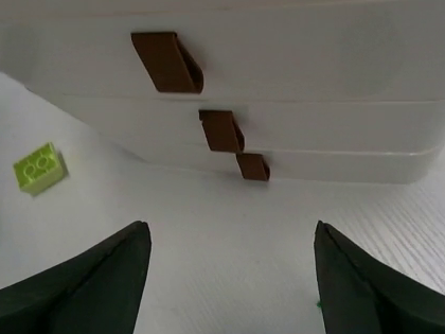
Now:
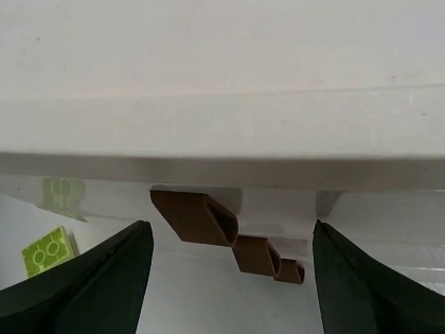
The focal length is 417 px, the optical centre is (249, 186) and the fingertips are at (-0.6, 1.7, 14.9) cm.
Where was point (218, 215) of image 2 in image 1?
[187, 64]
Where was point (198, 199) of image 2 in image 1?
[169, 38]
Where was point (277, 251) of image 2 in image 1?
[241, 132]
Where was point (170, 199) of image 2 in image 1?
[147, 43]
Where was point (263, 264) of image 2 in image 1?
[229, 137]
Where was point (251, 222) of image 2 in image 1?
[216, 87]
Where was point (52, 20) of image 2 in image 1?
out of view
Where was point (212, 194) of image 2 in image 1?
[180, 33]
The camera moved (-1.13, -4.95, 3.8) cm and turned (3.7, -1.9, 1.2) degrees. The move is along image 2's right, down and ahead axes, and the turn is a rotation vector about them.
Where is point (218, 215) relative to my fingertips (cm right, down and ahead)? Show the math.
In image 1: (187, 64)
Lens distortion: small
With the camera's turn undone = (187, 64) rotated by (-3.7, 1.9, -1.2) degrees = (200, 94)
Disparity in y = 94 − 215 = -121 px
Pixels from centre = 94 − 186 = -92 px
Depth = (focal length × move down − pixels from centre × move ahead) / disparity = (417 × (-4.95) − (-92) × 3.8) / (-121) = (-2064.15 − (-349.6)) / (-121) = -1714.55 / (-121) = 14.2 cm
Right of the camera = (x − centre x) × depth / focal length = (218 − 249) × 14.2 / 417 = -1.1 cm
Down from the camera = (y − centre y) × depth / focal length = (215 − 186) × 14.2 / 417 = 1.0 cm
Offset = (right, down, depth) − fingertips = (-1.1, 1.0, 14.2) − (-0.6, 1.7, 14.9) = (-0.5, -0.7, -0.7) cm
If I closed now, would that point be between the fingertips? maybe
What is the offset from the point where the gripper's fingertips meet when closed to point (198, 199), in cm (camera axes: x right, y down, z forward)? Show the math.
In image 1: (169, 38)
Lens distortion: small
With the camera's turn undone = (169, 38) rotated by (-3.7, 1.9, -1.2) degrees = (182, 70)
Disparity in y = 70 − 199 = -129 px
Pixels from centre = 70 − 186 = -116 px
Depth = (focal length × move down − pixels from centre × move ahead) / disparity = (417 × (-4.95) − (-116) × 3.8) / (-129) = (-2064.15 − (-440.8)) / (-129) = -1623.35 / (-129) = 12.6 cm
Right of the camera = (x − centre x) × depth / focal length = (198 − 249) × 12.6 / 417 = -1.5 cm
Down from the camera = (y − centre y) × depth / focal length = (199 − 186) × 12.6 / 417 = 0.4 cm
Offset = (right, down, depth) − fingertips = (-1.5, 0.4, 12.6) − (-0.6, 1.7, 14.9) = (-0.9, -1.3, -2.3) cm
If I closed now, would that point be between the fingertips? no
